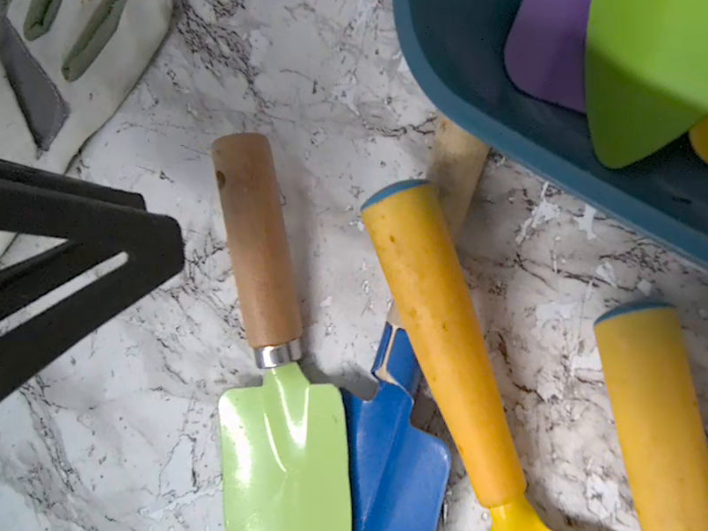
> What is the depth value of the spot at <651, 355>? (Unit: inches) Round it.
approx. 6 inches
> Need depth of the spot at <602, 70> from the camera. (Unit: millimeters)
approx. 179 millimeters
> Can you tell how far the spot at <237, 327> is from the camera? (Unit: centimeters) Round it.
approx. 29 centimeters
